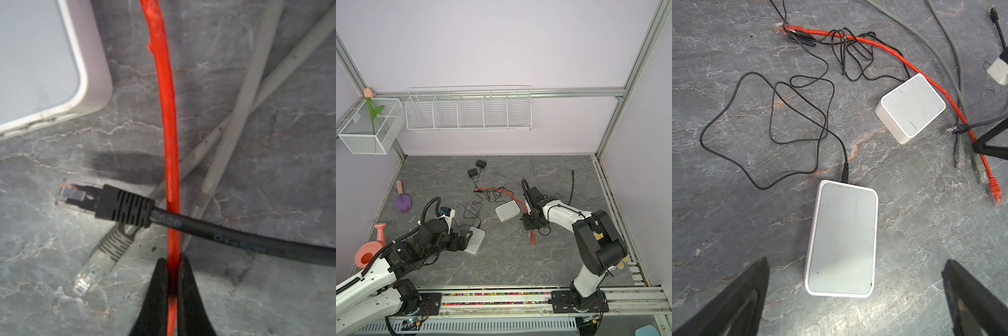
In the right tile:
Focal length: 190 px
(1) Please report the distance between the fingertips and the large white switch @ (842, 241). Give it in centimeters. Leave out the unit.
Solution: 10.6
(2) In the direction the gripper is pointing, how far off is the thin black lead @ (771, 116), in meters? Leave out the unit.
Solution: 0.177
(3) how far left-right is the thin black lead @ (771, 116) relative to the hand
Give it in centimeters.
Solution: left: 9.6
